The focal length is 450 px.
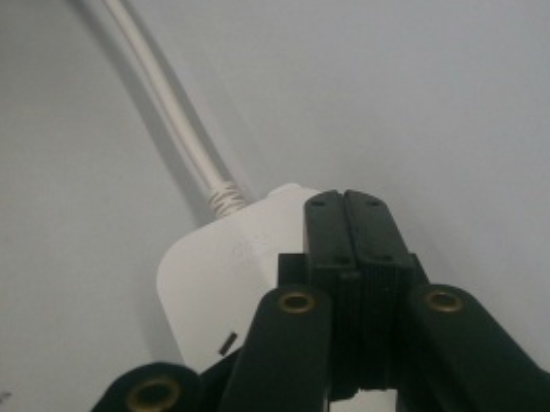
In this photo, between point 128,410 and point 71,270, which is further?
point 71,270

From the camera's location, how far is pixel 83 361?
0.548 ft

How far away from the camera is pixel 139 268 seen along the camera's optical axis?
18.1cm

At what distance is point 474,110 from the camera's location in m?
0.209

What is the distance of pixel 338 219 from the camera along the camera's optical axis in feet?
0.285

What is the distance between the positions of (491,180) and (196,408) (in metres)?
0.181

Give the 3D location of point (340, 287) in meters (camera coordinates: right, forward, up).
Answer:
(0.011, 0.071, -0.013)

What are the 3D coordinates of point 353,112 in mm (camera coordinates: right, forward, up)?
(37, 209, 44)

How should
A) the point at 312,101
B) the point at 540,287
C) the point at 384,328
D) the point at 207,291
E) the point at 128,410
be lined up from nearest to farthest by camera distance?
the point at 128,410
the point at 384,328
the point at 207,291
the point at 540,287
the point at 312,101

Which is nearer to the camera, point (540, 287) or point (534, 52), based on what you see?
point (540, 287)

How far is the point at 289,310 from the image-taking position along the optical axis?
0.065 m

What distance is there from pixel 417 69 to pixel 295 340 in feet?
0.640

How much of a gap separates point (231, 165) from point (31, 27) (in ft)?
0.437

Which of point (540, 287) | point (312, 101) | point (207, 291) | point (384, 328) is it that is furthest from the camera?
point (312, 101)

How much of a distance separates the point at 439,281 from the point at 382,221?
107 mm

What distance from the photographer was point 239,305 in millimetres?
143

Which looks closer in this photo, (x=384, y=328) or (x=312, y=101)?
(x=384, y=328)

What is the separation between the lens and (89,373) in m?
0.165

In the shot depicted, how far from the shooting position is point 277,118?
208 mm

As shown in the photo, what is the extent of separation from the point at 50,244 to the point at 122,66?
0.093 m

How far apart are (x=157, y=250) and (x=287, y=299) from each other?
0.411 ft

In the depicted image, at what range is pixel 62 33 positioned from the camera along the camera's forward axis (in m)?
0.230

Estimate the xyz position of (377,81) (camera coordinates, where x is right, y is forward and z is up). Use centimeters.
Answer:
(5.1, 21.7, 6.1)
